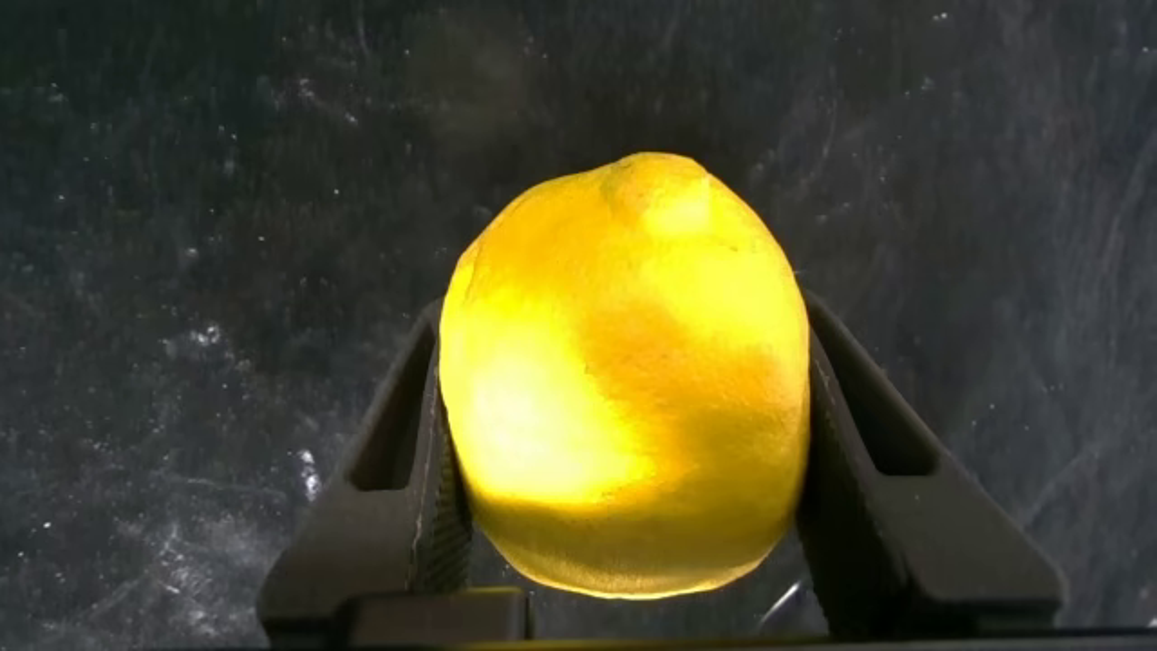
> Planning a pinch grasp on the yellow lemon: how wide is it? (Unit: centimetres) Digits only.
5.3
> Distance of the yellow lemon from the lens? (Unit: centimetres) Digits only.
7.4
